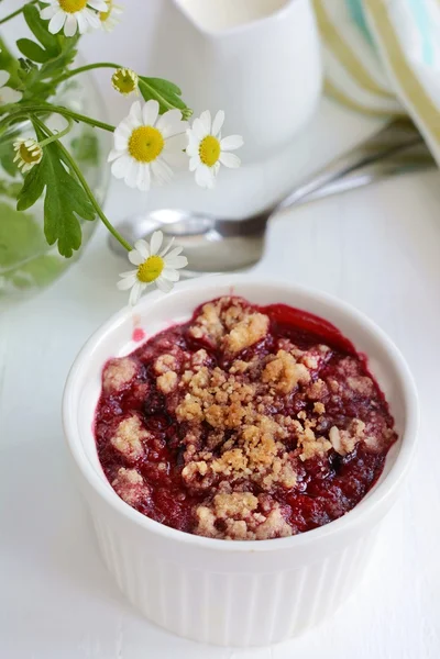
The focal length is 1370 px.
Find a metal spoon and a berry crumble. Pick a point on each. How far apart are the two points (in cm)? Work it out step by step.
Metal spoon: pixel (251, 232), depth ≈ 48.0 cm
Berry crumble: pixel (242, 424), depth ≈ 37.5 cm
Gap in the image plane ≈ 6.0 cm
Depth gap = 48.0 - 37.5 = 10.5 cm
Distance = √(gap in the image plane² + depth gap²) = √(6.0² + 10.5²) = 12.1 cm
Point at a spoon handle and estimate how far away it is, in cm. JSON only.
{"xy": [358, 160], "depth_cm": 50.0}
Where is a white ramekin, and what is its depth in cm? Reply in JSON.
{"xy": [234, 569], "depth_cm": 34.6}
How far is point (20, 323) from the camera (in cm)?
46.1
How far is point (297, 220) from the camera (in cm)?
49.8
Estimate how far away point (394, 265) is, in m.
0.48
